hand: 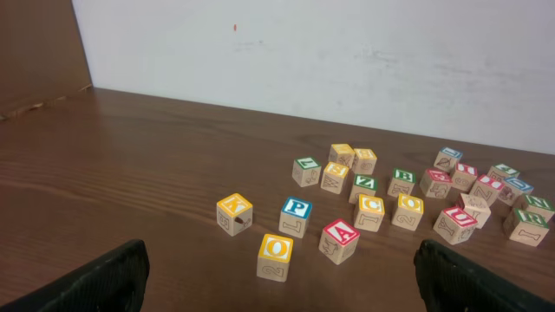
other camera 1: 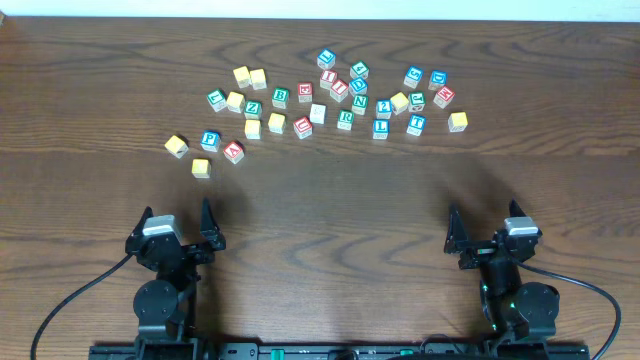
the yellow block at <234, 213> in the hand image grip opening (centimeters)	4.5
